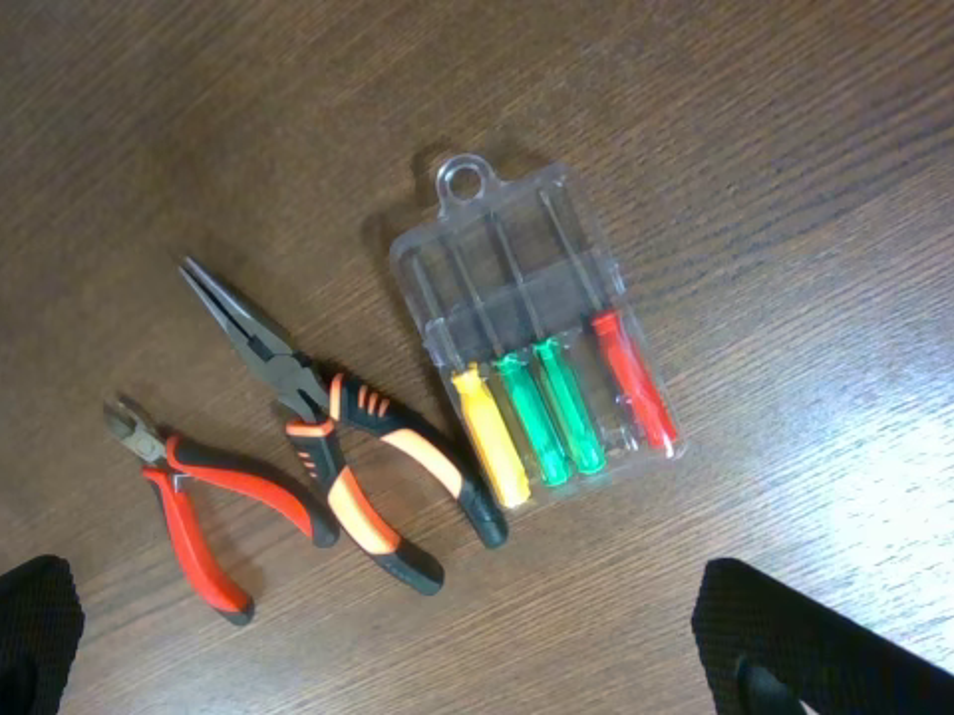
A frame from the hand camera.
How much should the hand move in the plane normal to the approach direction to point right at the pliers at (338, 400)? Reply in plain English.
The gripper should go 18 mm left and 49 mm down.

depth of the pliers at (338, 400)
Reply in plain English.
Somewhere near 251 mm.

